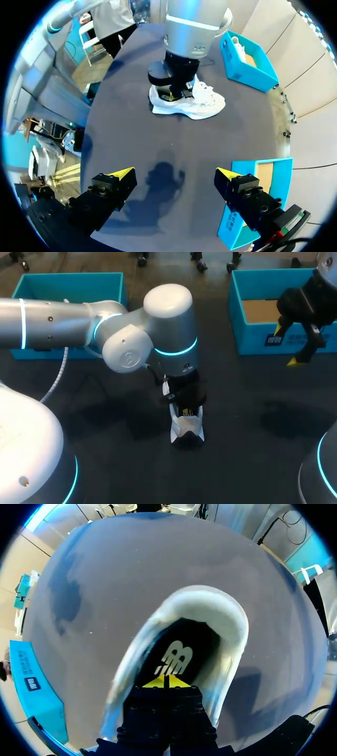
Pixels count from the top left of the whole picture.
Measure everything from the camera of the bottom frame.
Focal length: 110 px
> depth of point 115,637
16.9 cm
> Tell me the distance between the camera and point 192,587.
16.9 cm
> Give me the depth of point 239,692.
14.1 cm
> Need depth of point 214,562 from the camera.
17.4 cm
> How far back from the lens is point 192,560?
17.7 cm
> Distance, point 239,692 to point 248,581?
20.0 cm
